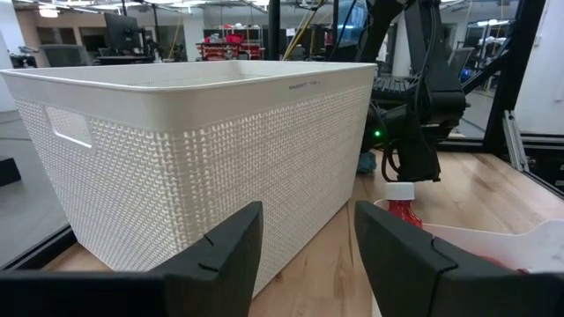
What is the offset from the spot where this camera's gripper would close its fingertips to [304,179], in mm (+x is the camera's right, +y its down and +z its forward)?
(11, 0, 197)

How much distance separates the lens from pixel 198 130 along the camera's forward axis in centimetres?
17.1

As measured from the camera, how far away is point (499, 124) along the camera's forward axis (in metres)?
0.670

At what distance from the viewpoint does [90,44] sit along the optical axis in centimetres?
460.8

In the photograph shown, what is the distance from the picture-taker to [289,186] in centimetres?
28.1

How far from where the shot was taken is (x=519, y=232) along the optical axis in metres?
0.395

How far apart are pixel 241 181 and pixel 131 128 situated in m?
0.082

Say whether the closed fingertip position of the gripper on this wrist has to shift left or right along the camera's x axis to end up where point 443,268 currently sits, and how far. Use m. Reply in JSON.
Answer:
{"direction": "right", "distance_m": 0.023}

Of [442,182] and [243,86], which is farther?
[442,182]

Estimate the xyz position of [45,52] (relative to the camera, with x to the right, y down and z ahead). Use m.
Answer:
(-2.372, -1.083, 2.802)

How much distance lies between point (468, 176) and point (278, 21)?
2.957ft

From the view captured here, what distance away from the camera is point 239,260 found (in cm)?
7.1

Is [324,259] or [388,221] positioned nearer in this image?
[388,221]

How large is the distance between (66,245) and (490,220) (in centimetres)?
59.4

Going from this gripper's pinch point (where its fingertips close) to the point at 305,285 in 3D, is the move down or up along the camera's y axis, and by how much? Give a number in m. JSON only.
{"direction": "down", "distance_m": 0.117}

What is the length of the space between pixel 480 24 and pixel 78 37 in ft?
20.904

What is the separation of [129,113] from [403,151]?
15.79 inches

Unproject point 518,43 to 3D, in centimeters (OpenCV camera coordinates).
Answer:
(50.8, -25.6, 61.3)

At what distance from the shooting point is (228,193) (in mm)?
207

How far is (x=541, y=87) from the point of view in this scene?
3.294m

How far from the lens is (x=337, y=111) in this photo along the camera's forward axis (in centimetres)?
31.7

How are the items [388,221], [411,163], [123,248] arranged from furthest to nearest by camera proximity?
[411,163], [123,248], [388,221]

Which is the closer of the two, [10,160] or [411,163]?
[411,163]

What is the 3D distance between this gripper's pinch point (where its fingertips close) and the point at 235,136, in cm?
10.3

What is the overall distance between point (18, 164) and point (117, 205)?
362.5 cm

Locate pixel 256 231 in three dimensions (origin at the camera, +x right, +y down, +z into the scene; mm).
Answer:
(-9, 22, 90)

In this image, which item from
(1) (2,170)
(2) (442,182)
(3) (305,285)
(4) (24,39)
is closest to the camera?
(3) (305,285)
